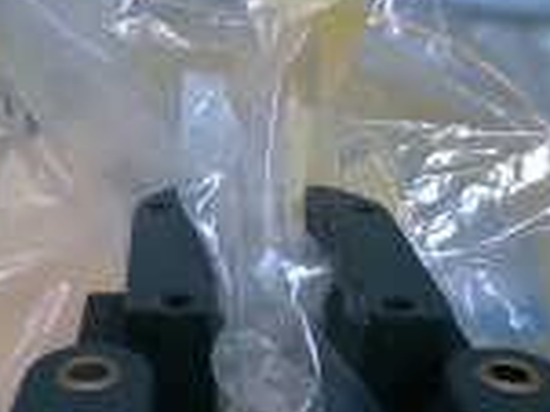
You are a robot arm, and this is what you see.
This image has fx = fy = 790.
What is the depth value of the spot at pixel (x=537, y=377)?
7.9 cm
What is the true 3D distance from the spot at pixel (x=111, y=410) to the spot at pixel (x=147, y=329)?
1.5 cm
Depth reading at the spot at pixel (x=500, y=406)?
7.3 cm
From where this photo was taken, how far away is the spot at pixel (x=147, y=329)?
8.2 cm
From where this photo was taken, how far away is the spot at pixel (x=96, y=373)?
7.6 cm
Please tell me the depth of the spot at pixel (x=420, y=340) as seen from the camera.
8.4 cm
